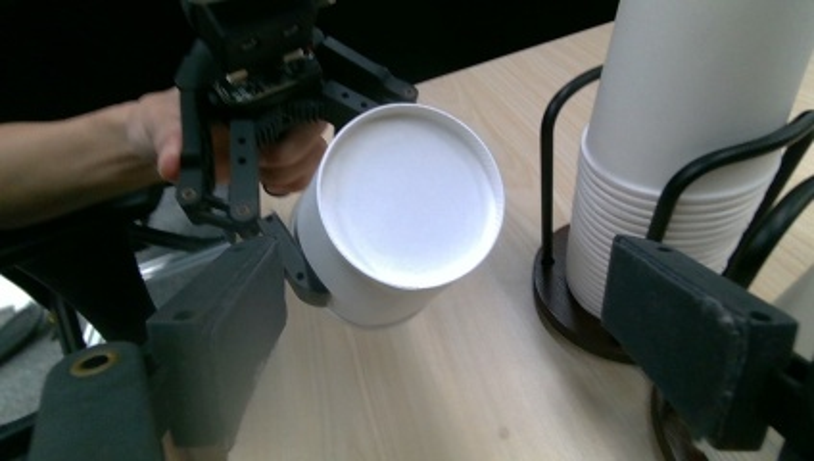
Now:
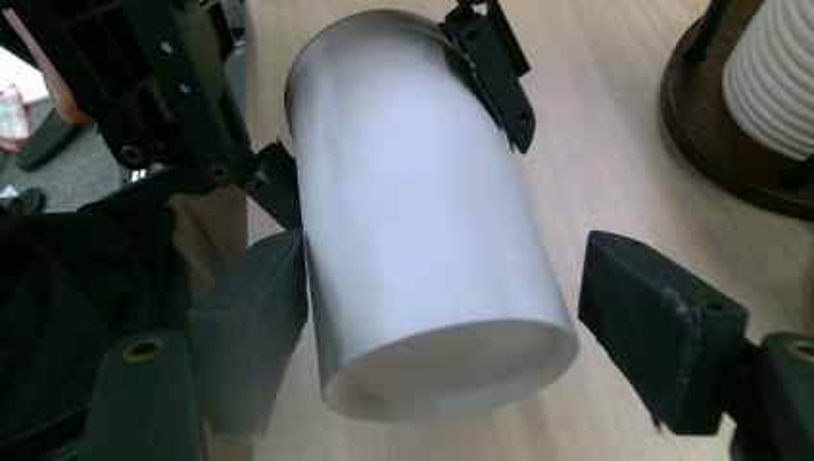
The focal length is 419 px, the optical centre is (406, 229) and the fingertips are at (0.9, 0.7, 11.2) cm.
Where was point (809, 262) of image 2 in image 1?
[646, 396]
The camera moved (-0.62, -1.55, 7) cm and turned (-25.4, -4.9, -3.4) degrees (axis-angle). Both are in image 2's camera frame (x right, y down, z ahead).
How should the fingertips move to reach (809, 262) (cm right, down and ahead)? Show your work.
Same point in image 1: (646, 396)
Lens distortion: small
With the camera's turn undone = (646, 396) rotated by (25.4, 4.9, 3.4) degrees = (670, 220)
Parallax in x = 670 − 809 = -139 px
Pixels from centre = 670 − 406 = 264 px
Depth = (focal length × move right − pixels from centre × move ahead) ÷ parallax = (419 × (-0.62) − 264 × 7) ÷ (-139) = (-259.78 − 1848) ÷ (-139) = -2107.78 ÷ (-139) = 15.2 cm
Right of the camera ≈ 14.8 cm
Down from the camera ≈ 1.2 cm
From the fingertips = (right, down, depth) − fingertips = (14.8, 1.2, 15.2) − (0.9, 0.7, 11.2) = (13.9, 0.5, 4.0) cm
Between the fingers? no
